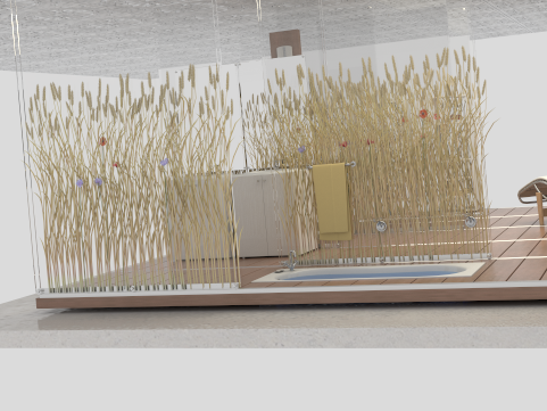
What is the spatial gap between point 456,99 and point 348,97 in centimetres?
90

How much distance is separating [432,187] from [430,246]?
486 mm

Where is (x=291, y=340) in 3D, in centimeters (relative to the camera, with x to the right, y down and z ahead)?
(12, 90, 681)

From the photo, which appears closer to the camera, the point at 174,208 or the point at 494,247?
the point at 174,208

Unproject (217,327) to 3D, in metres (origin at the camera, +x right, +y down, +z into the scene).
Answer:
(-0.39, 0.85, 7.06)

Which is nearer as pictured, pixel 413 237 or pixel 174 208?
pixel 174 208

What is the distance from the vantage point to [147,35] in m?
7.73

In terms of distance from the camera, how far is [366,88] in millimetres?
8455

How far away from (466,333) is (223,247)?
2.07m

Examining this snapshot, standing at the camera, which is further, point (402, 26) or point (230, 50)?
point (230, 50)

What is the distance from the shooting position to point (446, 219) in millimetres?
8328

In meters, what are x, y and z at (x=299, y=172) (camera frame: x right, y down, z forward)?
(0.22, -0.29, 8.72)

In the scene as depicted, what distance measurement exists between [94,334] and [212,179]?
144 cm

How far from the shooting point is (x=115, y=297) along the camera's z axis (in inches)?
317

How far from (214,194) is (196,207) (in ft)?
0.61

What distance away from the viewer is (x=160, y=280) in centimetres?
786

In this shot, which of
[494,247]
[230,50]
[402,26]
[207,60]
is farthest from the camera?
[230,50]

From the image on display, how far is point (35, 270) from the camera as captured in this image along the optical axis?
825 centimetres

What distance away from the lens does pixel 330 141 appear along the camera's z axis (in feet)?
28.2

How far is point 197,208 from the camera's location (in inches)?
303

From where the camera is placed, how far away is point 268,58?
8719 mm

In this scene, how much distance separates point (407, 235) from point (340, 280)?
1.01 m

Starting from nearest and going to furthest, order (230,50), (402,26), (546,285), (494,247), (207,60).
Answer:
(546,285) < (207,60) < (402,26) < (494,247) < (230,50)
